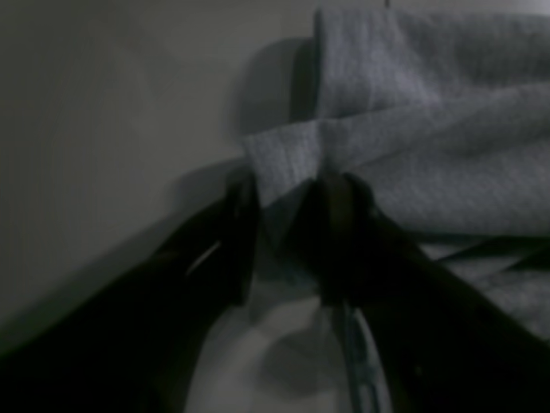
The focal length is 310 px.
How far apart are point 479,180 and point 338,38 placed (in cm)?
7.2

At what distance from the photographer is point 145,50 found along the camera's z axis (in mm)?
117

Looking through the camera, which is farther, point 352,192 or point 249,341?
point 249,341

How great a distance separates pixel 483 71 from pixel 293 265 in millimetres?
104

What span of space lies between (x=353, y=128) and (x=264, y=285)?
6.7 cm

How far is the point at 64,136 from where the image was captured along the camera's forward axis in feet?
0.39

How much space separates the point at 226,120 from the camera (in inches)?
4.65

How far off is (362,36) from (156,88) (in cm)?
7.6

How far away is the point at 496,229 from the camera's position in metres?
0.11

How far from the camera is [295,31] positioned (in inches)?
4.59

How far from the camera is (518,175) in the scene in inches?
4.29

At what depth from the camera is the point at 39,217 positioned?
0.395ft

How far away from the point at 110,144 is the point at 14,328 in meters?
0.08

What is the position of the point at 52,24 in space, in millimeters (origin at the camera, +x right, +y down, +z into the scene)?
(-80, -65, 117)

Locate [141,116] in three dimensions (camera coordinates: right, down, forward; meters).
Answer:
(-0.049, -0.033, 0.118)

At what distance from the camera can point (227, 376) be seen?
123mm

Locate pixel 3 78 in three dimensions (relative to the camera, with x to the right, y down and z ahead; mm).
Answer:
(-98, -46, 118)

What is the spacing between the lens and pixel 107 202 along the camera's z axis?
0.12 meters

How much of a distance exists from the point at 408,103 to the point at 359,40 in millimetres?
28
